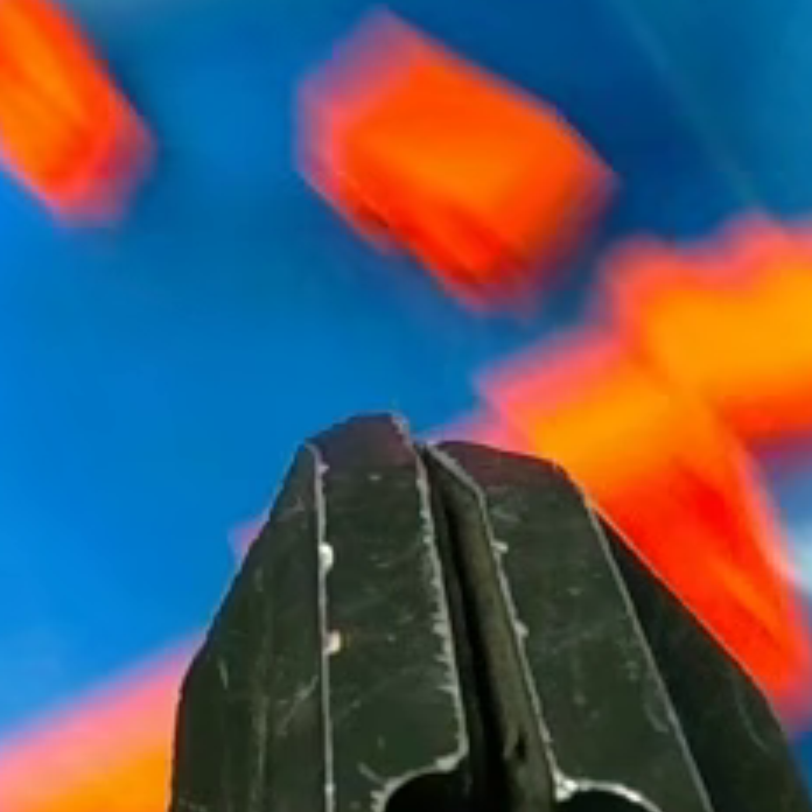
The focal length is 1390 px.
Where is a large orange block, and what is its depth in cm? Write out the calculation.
Location: (446, 162)
Edges: (390, 248), (495, 82)
Span in the image = sqrt((495 - 390)^2 + (248 - 82)^2) = 196 px
Real span ≈ 2.5 cm
Distance from the camera = focal length * real span / span in the image = 1390 * 2.5 / 196 = 17.7 cm
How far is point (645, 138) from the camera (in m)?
0.191
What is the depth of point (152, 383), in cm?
17.7
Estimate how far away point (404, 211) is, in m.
0.177
